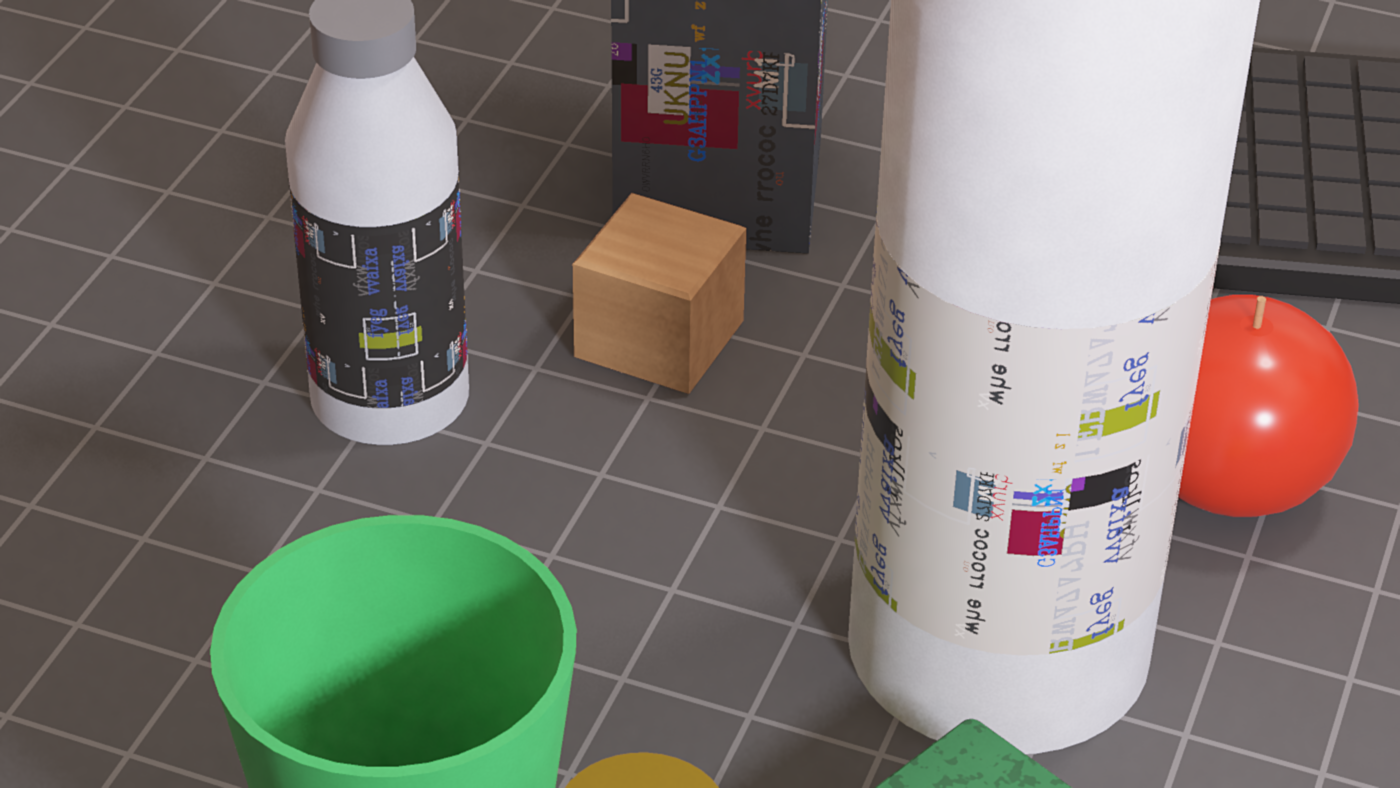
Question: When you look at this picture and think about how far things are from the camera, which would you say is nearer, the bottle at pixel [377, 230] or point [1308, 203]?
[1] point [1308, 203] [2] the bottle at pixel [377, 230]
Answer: 2

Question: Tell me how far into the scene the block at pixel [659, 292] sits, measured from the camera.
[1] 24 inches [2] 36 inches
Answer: 2

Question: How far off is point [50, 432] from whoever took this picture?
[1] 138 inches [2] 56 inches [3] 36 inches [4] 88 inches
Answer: 3

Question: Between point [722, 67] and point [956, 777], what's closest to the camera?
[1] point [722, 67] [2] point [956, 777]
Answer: 2

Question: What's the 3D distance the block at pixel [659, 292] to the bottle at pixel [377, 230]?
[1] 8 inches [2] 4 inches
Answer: 2

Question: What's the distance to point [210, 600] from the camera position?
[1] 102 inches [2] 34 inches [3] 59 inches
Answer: 2

